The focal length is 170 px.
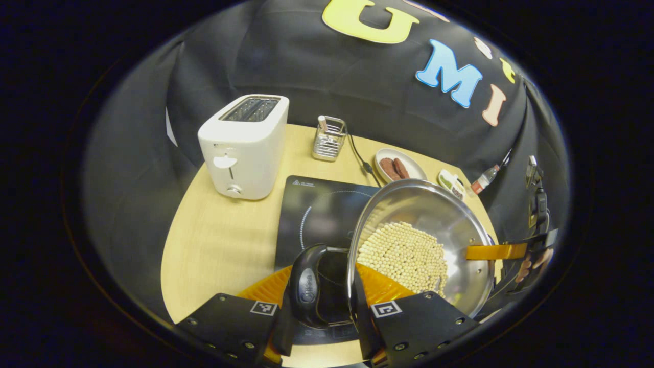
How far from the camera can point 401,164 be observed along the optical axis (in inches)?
21.01

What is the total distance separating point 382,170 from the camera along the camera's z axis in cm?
47.1

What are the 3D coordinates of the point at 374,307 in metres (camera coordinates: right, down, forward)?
(0.025, 0.074, 0.062)

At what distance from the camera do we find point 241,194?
28.8cm

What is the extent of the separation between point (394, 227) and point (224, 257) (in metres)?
0.29

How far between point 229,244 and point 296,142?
38.9 centimetres

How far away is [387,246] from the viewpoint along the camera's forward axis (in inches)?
7.69

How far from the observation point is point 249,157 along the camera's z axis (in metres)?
0.22

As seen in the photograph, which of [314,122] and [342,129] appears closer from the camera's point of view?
[342,129]

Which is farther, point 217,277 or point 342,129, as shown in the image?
point 342,129

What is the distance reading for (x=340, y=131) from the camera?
17.92 inches

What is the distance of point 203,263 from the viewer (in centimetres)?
19.4

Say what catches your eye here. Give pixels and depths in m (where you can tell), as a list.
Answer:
- white toaster (242, 145): 0.204 m
- cable (360, 155)
- steel pot (449, 214): 0.216 m
- wire basket (329, 139)
- black induction cooktop (317, 209): 0.287 m

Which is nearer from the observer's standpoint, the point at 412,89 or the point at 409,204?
the point at 409,204

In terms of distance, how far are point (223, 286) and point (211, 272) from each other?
0.118 feet

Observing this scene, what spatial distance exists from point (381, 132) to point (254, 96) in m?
0.51

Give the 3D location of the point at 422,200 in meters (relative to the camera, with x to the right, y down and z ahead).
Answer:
(0.144, 0.021, 0.217)

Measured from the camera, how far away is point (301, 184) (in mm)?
322
